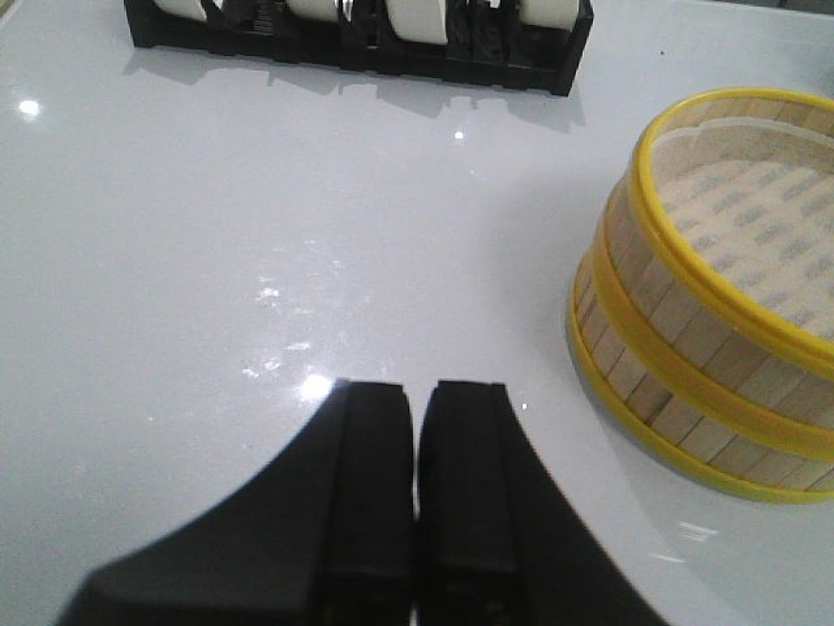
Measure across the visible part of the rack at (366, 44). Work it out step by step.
True size ~ 39.7 cm
Opposite edges: (143, 47), (584, 47)
Size in the image = 584 - 143 = 441 px
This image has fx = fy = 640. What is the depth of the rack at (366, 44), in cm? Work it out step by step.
Distance from the camera = focal length * true size / size in the image = 640 * 39.7 / 441 = 57.6 cm
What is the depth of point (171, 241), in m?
0.441
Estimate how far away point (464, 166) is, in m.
0.530
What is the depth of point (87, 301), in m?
0.403
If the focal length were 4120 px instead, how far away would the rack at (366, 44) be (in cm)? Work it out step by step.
Distance from the camera = focal length * true size / size in the image = 4120 * 39.7 / 441 = 370.9 cm
